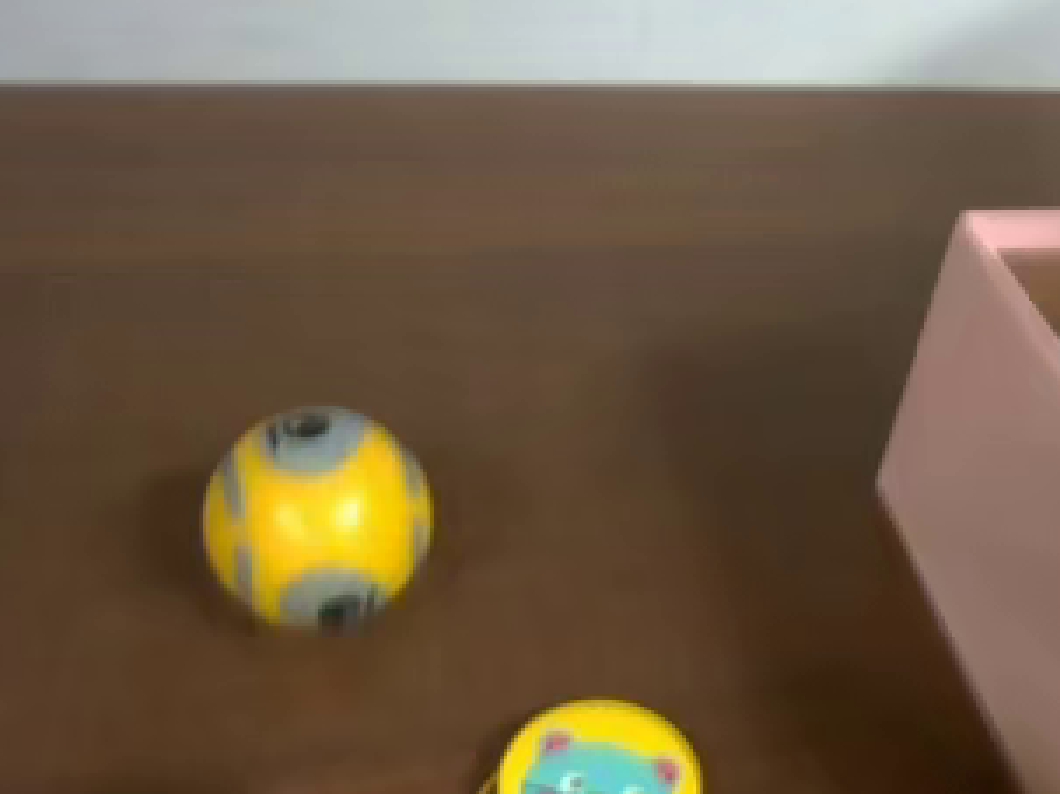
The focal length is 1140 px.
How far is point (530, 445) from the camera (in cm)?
37.8
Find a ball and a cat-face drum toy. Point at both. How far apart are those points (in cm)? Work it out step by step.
Ball: pixel (316, 501), depth ≈ 27.7 cm
Cat-face drum toy: pixel (596, 781), depth ≈ 27.7 cm
Difference across the image ≈ 9.7 cm
Depth difference = 27.7 − 27.7 = 0.0 cm
Straight-line distance = √(difference across the image² + depth difference²) = √(9.7² + 0.0²) = 9.7 cm
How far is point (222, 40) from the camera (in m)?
0.528
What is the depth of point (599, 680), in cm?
31.2
